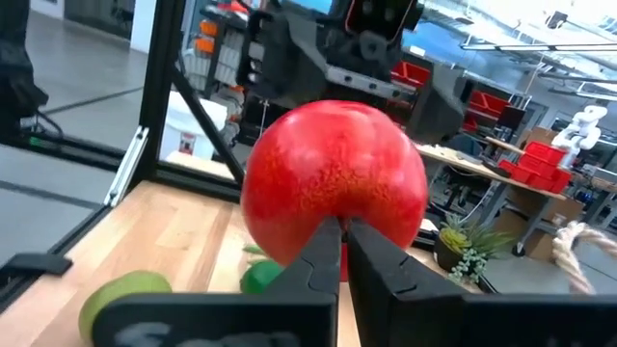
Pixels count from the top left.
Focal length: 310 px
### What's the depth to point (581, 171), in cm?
282.9 cm

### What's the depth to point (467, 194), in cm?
338.1 cm

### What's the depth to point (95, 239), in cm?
42.8 cm

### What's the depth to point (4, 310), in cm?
30.7 cm

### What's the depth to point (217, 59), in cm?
226.5 cm

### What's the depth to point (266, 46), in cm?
21.5 cm

